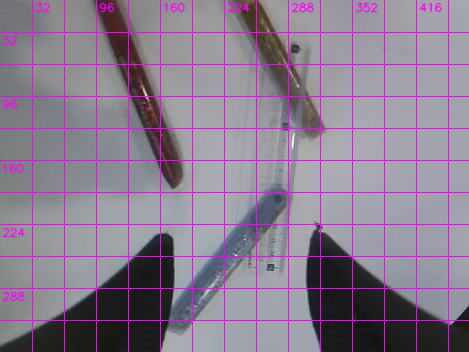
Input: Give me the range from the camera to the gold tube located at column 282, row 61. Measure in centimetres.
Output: 23.5 centimeters.
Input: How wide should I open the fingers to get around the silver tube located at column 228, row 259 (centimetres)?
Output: 1.9 centimeters.
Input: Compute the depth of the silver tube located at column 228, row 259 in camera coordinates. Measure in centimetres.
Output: 25.8 centimeters.
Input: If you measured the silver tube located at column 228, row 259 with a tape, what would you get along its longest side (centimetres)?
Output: 13.4 centimeters.
